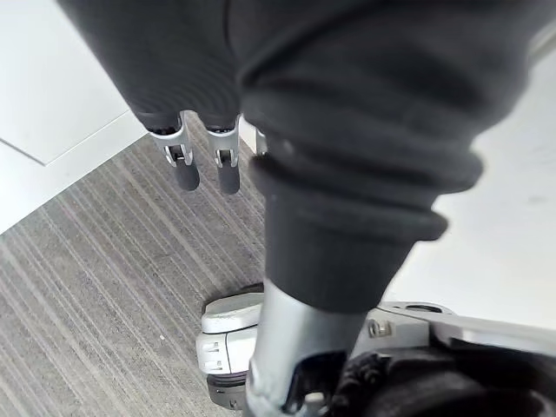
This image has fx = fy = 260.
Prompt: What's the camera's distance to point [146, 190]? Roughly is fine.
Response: About 58 cm from the camera.

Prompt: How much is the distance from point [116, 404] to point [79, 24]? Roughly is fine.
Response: Around 67 cm, point to point.

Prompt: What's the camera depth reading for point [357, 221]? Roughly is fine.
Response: 6 cm.

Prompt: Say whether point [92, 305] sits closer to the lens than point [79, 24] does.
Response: no

